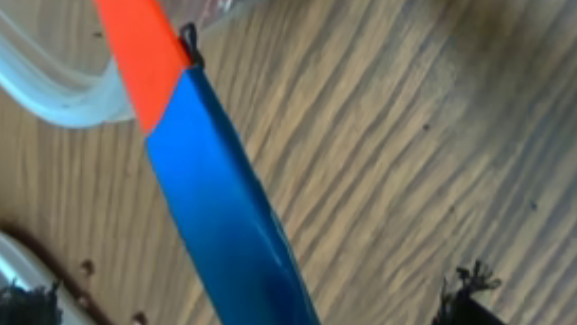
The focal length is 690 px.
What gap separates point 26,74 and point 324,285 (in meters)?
0.117

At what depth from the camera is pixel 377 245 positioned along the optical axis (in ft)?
0.678

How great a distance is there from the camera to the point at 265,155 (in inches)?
8.73

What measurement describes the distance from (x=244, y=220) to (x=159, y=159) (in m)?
0.020

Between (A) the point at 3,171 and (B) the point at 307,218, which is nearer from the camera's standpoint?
(B) the point at 307,218

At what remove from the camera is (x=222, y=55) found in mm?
218

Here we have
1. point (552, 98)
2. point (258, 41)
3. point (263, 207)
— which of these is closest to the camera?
point (263, 207)

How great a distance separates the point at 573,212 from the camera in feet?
0.540

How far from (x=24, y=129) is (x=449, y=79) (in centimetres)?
22.1

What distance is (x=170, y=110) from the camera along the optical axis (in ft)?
0.351

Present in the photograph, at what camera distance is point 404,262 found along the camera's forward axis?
0.202 meters

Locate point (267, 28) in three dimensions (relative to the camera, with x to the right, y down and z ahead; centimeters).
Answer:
(-0.6, -4.0, 20.2)

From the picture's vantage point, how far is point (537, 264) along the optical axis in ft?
0.577

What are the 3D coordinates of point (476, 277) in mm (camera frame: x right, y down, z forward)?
(49, 30, 189)

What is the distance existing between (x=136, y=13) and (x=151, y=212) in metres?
0.171

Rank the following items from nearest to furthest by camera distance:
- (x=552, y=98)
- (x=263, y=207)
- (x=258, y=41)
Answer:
(x=263, y=207) < (x=552, y=98) < (x=258, y=41)

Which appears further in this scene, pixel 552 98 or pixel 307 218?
pixel 307 218

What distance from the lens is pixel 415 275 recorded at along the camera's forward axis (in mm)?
201

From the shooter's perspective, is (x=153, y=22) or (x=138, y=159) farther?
(x=138, y=159)

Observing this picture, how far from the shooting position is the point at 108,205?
0.963 ft

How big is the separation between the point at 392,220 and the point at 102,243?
0.518 feet

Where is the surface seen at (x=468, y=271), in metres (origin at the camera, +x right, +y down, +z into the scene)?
(0.047, 0.028, 0.189)

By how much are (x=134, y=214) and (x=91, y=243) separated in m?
0.044
